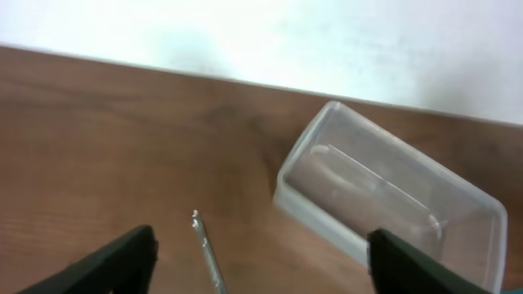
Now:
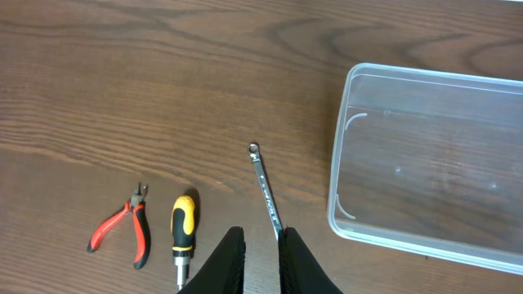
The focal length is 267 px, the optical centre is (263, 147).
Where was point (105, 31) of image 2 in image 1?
[40, 111]
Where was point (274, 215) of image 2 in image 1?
[218, 279]
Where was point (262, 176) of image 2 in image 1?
[205, 244]
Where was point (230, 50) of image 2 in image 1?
[171, 130]
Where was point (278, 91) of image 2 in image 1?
[215, 165]
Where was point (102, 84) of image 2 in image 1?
[32, 162]
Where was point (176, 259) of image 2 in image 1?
out of view
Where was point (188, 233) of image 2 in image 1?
out of view
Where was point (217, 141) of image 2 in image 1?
[160, 213]
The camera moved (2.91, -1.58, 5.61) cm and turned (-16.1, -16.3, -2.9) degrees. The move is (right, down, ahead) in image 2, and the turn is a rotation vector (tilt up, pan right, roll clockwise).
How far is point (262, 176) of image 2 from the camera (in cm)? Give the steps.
Match in image 1: (205, 244)
Lens distortion: small
Without the rotation = (205, 244) rotated by (16.1, 16.3, 2.9) degrees = (281, 163)
Shift in x = 281 - 262 = 19 px
Pixels from centre = 281 - 263 = 18 px
Depth = (focal length × move right - pixels from centre × move ahead) / shift = (267 × 2.91 - 18 × 5.61) / 19 = (776.97 - 100.98) / 19 = 675.99 / 19 = 35.6 cm
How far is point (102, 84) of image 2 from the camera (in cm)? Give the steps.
Match in image 1: (32, 162)
Lens distortion: small
Without the rotation = (32, 162) rotated by (16.1, 16.3, 2.9) degrees = (138, 81)
Shift in x = 138 - 102 = 36 px
Pixels from centre = 138 - 263 = -125 px
Depth = (focal length × move right - pixels from centre × move ahead) / shift = (267 × 2.91 - (-125) × 5.61) / 36 = (776.97 - (-701.25)) / 36 = 1478.22 / 36 = 41.1 cm
